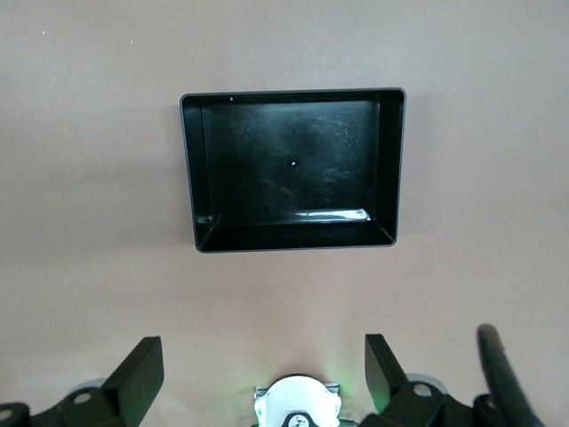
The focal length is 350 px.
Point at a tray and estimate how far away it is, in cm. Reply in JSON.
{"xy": [293, 169], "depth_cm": 61.1}
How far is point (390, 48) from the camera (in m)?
0.55
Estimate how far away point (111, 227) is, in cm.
63.8
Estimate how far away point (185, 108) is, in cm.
49.4
